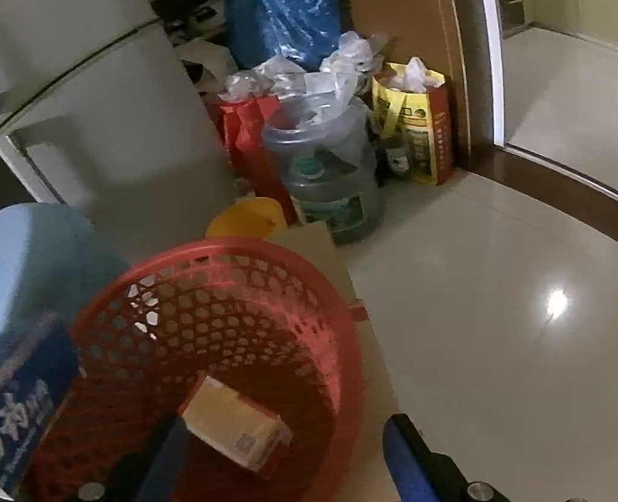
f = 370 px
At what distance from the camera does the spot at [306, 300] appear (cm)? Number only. 23.5
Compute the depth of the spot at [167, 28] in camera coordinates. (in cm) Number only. 107.8
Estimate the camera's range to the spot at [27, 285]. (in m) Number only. 0.250
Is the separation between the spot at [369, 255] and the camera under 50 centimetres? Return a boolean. False
